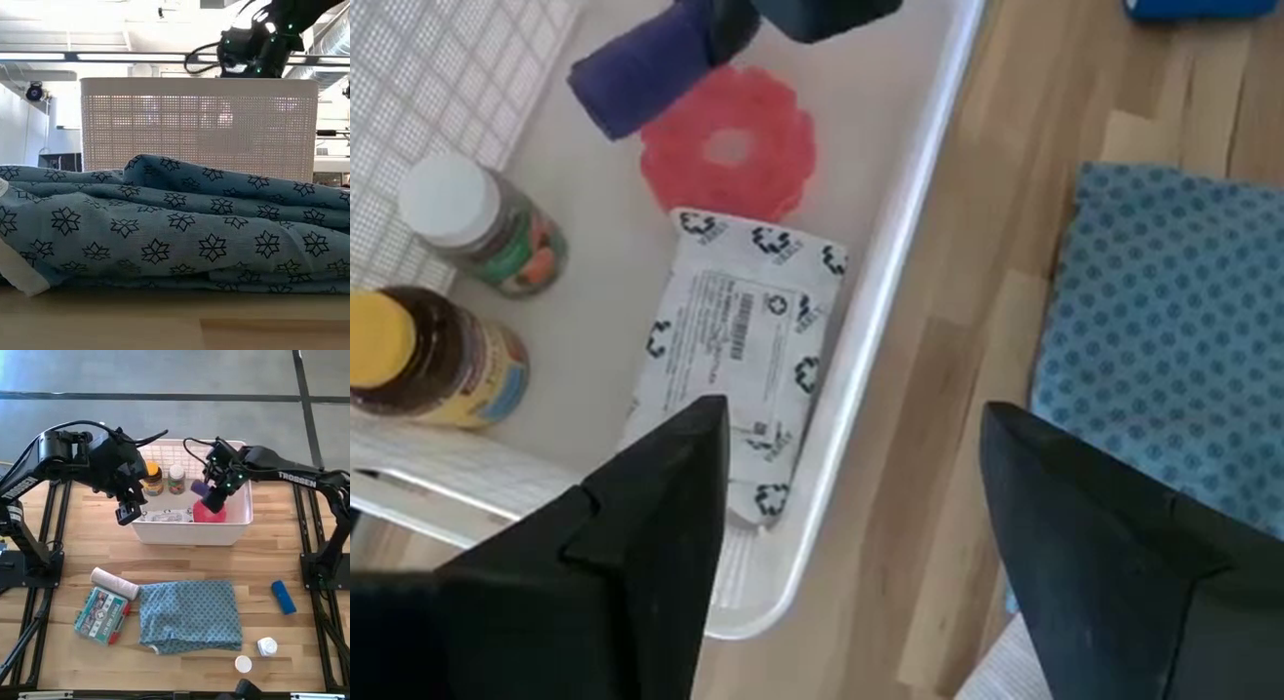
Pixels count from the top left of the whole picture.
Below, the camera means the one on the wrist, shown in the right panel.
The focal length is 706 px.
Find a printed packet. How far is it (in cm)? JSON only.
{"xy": [739, 360], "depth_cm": 42.8}
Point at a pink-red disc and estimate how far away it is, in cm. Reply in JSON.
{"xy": [734, 136], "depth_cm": 50.0}
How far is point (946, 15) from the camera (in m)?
0.431
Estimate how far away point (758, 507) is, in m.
0.418
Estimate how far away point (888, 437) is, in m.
0.465
